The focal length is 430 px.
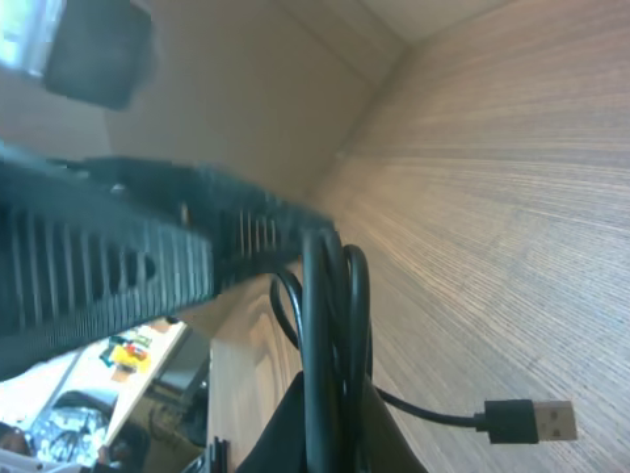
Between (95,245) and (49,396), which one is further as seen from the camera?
(49,396)

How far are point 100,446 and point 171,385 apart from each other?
16.52 inches

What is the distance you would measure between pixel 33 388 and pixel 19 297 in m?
2.720

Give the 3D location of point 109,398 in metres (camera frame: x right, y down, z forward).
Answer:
(-1.107, 0.877, 2.346)

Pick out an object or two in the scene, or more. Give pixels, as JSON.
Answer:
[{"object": "coiled thin black flexible cables", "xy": [334, 302]}]

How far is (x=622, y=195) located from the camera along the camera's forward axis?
26.9 centimetres

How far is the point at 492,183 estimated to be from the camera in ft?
1.304

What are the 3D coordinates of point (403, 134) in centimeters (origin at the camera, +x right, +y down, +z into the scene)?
(13.9, -15.8, 65.7)

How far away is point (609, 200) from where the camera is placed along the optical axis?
10.88 inches

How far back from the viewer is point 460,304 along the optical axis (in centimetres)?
34.9

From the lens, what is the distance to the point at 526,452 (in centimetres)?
23.7

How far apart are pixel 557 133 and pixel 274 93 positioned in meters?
0.619

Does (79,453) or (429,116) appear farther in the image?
(79,453)

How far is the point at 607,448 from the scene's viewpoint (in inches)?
7.99

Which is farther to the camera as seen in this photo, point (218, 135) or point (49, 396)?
point (49, 396)

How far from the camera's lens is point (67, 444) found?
2.240 metres

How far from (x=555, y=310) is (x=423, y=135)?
374mm

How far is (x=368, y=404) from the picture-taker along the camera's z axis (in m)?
0.074
